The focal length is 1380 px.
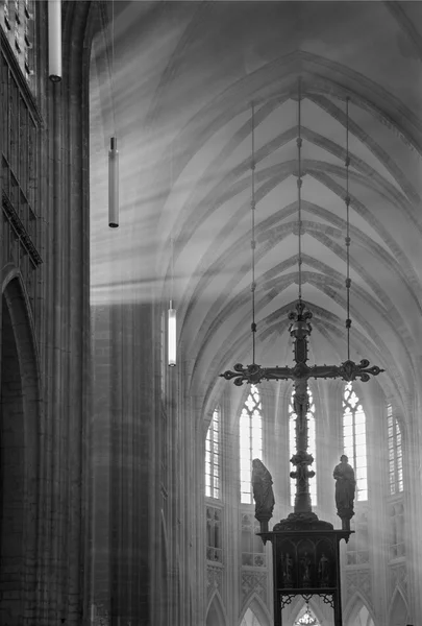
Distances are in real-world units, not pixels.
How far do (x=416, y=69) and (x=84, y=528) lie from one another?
1314 centimetres

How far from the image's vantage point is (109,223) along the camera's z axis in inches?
504

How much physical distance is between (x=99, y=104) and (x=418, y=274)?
13340mm

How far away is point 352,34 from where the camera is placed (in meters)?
25.6

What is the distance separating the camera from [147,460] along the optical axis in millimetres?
23859

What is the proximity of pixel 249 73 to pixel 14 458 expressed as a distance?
14202 mm

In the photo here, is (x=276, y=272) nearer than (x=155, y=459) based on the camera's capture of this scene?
No

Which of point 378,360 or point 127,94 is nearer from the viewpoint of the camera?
point 127,94

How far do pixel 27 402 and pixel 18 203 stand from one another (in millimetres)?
2150

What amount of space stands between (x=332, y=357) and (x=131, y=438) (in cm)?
2207

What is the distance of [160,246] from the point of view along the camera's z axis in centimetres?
2898

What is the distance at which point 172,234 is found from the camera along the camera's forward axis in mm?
29984

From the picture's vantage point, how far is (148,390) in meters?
24.5

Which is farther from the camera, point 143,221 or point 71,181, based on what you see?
point 143,221

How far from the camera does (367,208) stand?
32094 millimetres

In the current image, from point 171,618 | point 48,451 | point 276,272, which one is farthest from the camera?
point 276,272

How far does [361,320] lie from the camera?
3900 centimetres

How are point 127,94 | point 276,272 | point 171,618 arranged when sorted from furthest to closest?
point 276,272
point 171,618
point 127,94

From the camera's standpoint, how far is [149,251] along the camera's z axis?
25.6 m

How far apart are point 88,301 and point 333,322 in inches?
1026

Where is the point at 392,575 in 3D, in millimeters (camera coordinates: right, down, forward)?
(5553, 8026, 42281)

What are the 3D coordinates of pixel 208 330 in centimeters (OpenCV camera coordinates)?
(-6, 47, 3744)

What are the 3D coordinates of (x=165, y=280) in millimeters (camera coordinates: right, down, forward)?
(-979, -701, 29469)
